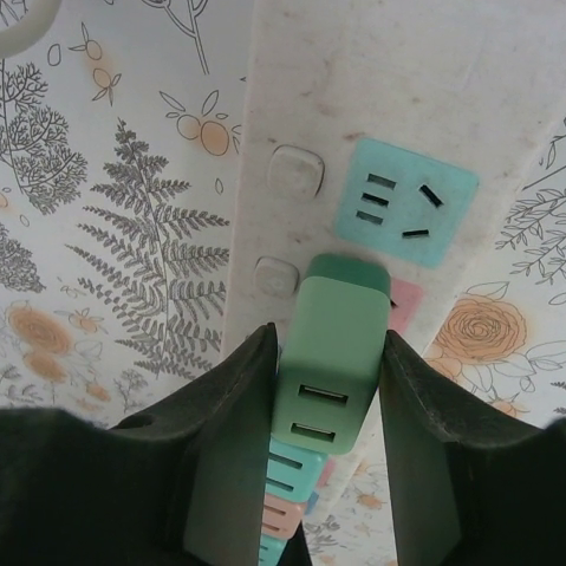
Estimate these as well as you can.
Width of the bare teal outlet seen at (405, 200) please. 3.3cm
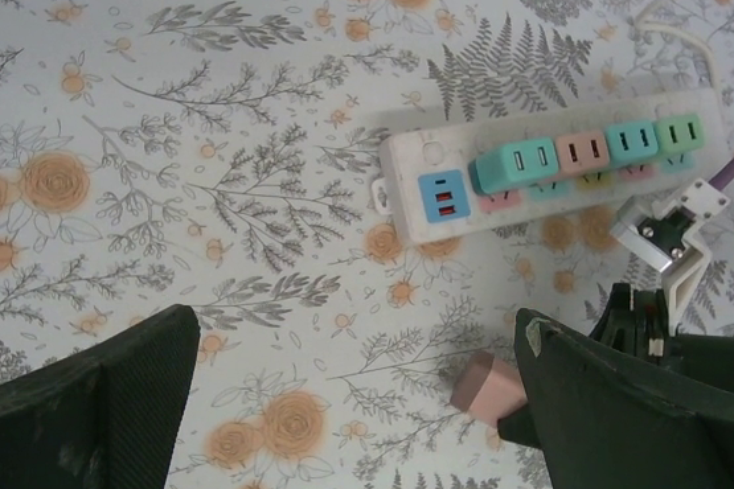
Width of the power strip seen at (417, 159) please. 7.8cm
